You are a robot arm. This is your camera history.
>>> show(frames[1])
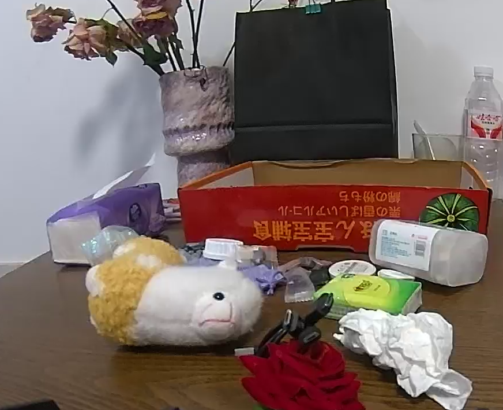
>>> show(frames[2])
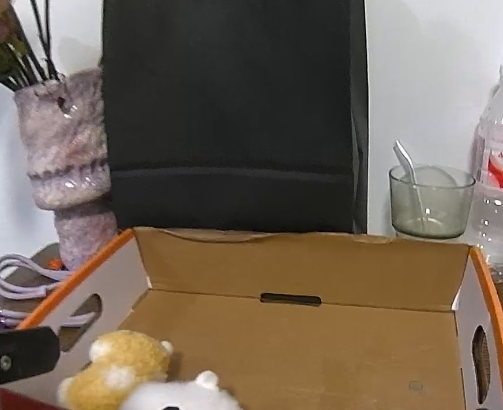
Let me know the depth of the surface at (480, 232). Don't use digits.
thirty-nine centimetres
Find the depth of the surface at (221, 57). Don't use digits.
thirty-seven centimetres
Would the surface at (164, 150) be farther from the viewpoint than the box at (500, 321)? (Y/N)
Y
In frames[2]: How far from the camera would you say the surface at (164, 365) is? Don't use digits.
twenty-eight centimetres
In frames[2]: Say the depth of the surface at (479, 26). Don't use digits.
thirty-seven centimetres
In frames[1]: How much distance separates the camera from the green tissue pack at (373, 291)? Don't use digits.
twenty-eight centimetres
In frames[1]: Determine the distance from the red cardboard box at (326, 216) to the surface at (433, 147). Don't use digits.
thirty-two centimetres
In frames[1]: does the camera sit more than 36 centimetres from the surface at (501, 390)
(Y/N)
N
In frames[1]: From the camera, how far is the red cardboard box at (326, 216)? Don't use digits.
forty-two centimetres
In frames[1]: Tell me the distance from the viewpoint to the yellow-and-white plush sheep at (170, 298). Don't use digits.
twenty-six centimetres
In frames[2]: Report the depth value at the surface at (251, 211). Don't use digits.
forty centimetres
